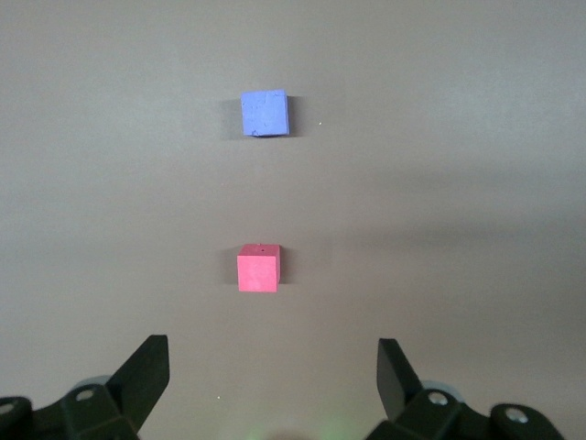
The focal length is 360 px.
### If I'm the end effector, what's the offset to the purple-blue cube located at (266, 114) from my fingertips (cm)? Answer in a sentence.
Reaching the purple-blue cube located at (266, 114) means the fingers travel 3.0 cm to the left, 18.5 cm up and 34.4 cm forward.

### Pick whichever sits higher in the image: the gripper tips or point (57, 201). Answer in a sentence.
In the image, point (57, 201) appears higher than the gripper tips.

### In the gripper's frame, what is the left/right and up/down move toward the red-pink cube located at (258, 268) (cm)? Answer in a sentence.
The sideways and vertical offset from the gripper's axis to the red-pink cube located at (258, 268) is 4.7 cm to the left and 3.9 cm down.

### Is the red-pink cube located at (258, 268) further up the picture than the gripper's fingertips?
Yes.

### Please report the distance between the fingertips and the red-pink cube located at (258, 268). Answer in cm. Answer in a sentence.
The separation between the fingertips and the red-pink cube located at (258, 268) measures 38.3 cm.

